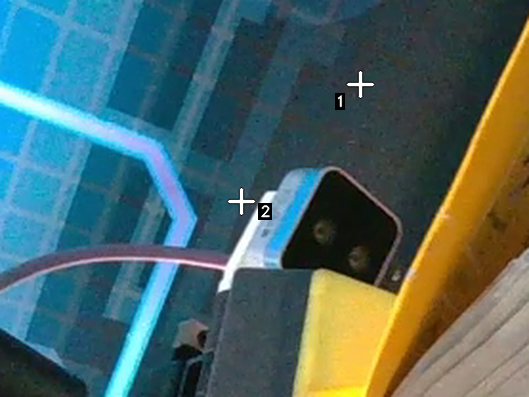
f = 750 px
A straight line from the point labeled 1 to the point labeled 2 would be 13.5 cm long.
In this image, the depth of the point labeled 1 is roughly 62.3 cm.
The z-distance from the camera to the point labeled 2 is 62.9 cm.
